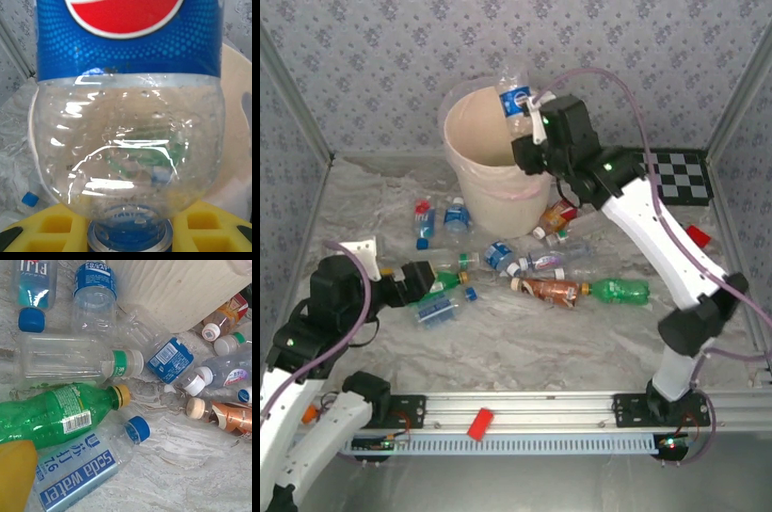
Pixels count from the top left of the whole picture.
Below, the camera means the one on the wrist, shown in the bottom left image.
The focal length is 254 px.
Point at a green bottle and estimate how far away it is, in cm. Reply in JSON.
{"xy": [51, 413], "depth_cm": 25.9}
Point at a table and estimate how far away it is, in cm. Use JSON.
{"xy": [219, 474], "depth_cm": 38.6}
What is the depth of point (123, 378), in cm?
38.2
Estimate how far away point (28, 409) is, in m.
0.26
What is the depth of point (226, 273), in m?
0.32
